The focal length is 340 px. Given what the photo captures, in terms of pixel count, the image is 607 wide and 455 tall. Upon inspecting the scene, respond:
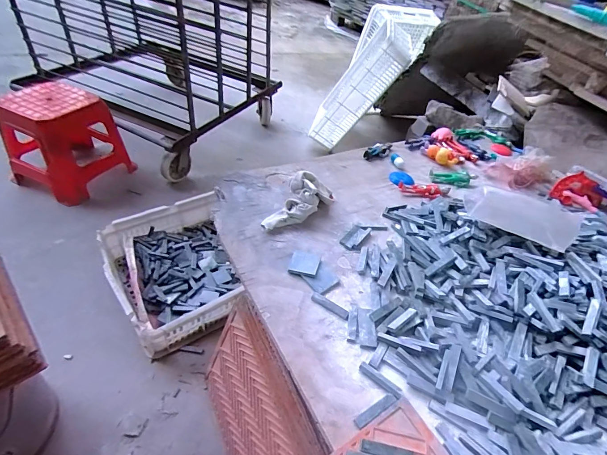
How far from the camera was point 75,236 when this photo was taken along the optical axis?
3.621ft

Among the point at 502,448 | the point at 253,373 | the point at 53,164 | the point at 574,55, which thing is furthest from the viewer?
the point at 53,164

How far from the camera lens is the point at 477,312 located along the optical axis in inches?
21.54

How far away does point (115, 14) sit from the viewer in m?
1.38

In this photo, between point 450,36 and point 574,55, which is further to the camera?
point 450,36

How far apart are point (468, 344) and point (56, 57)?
1.46 metres

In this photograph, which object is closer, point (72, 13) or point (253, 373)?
point (253, 373)

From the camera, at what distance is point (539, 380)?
0.46 metres

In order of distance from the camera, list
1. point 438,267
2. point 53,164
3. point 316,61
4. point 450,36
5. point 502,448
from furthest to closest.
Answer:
point 316,61
point 450,36
point 53,164
point 438,267
point 502,448

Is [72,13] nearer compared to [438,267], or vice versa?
[438,267]

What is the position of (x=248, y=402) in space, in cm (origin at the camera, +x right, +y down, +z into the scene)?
(-11.6, 37.3, 73.4)

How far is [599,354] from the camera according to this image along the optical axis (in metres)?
0.49

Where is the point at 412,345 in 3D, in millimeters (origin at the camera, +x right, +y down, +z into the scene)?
(162, 174, 497)

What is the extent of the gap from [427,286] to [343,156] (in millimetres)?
420

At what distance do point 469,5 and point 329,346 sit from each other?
2.22 metres

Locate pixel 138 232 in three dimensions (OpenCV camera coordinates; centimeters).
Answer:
(-49.6, 1.6, 106.1)

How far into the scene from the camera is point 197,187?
1.44 m

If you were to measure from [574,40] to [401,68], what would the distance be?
68.5 cm

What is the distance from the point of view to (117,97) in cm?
142.1

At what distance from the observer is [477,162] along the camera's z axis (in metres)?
0.94

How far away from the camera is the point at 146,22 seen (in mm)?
1519

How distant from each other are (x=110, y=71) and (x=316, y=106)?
1.02 m

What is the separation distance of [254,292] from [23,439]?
0.54m
